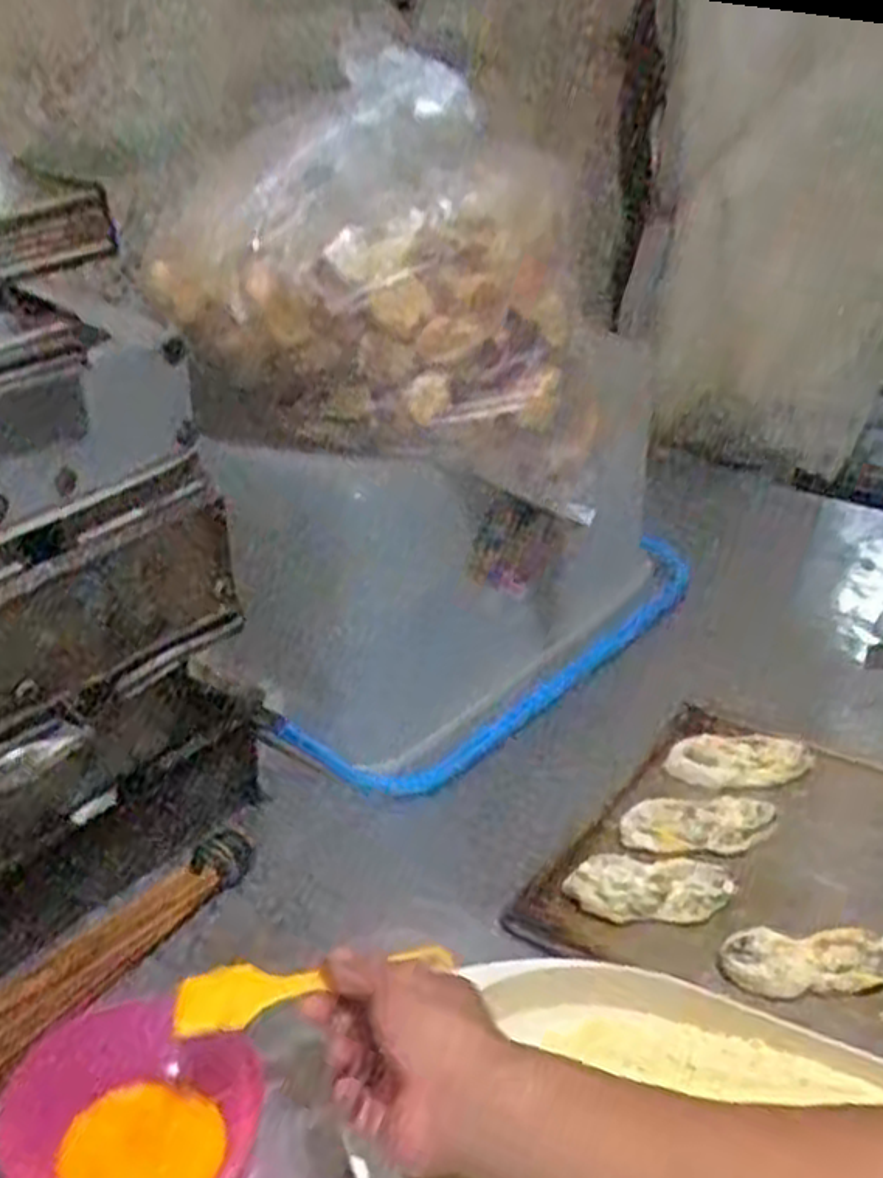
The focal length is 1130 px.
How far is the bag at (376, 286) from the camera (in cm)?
80.6
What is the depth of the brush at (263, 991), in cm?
61.1
